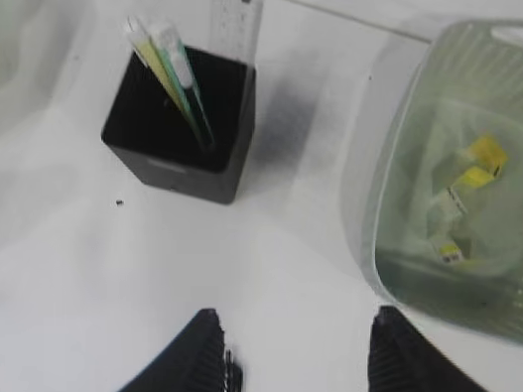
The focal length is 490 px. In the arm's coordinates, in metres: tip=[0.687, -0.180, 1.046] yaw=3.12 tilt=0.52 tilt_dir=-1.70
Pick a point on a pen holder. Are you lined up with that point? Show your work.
Pen holder: at (177, 130)
Going straight down, the gripper lands at: (268, 282)
Gap right in the image ≈ -0.056 m
Gap up in the image ≈ 0.095 m
Image right, in the arm's axes = (cos(yaw), sin(yaw)) = (cos(3.12), sin(3.12)) = (-1.000, 0.022)
Image up, in the arm's axes = (-sin(yaw), cos(yaw)) = (-0.022, -1.000)
Move = gap right × image right + gap up × image up = -0.056 × (-1.000, 0.022) + 0.095 × (-0.022, -1.000) = (0.054, -0.096) m
Goal = tip + move = (0.687, -0.180) + (0.054, -0.096) = (0.741, -0.276) m
Distance to move = √(0.054² + (-0.096)²) = 0.110 m
Lined up (within 0.02 m)? 0.110 ≥ 0.02, so no
